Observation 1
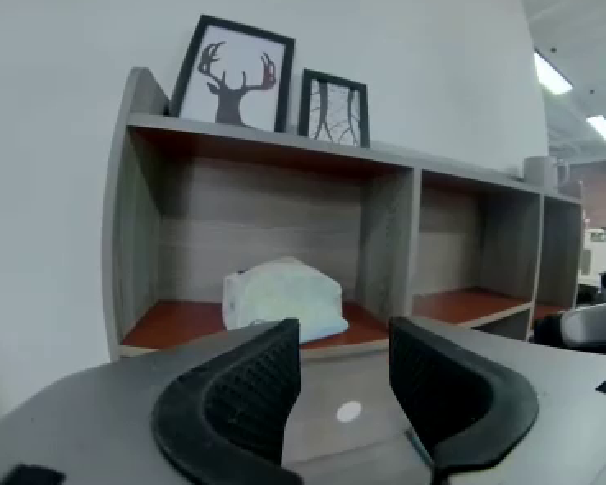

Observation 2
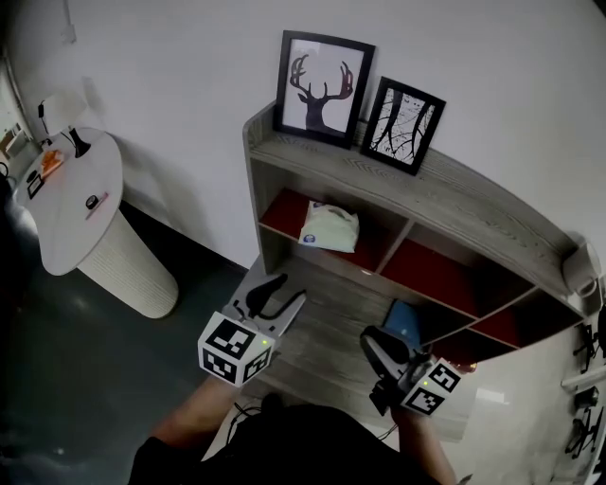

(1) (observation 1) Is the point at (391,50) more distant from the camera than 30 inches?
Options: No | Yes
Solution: No
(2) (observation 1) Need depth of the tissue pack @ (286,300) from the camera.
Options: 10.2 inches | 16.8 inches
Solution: 10.2 inches
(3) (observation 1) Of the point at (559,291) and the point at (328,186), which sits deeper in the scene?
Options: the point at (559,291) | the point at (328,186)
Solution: the point at (559,291)
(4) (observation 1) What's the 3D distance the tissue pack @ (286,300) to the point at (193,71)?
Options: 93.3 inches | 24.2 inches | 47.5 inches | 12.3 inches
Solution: 12.3 inches
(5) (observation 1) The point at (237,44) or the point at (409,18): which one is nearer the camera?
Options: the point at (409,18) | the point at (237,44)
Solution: the point at (237,44)
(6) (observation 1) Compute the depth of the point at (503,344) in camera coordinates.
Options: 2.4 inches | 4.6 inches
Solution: 2.4 inches
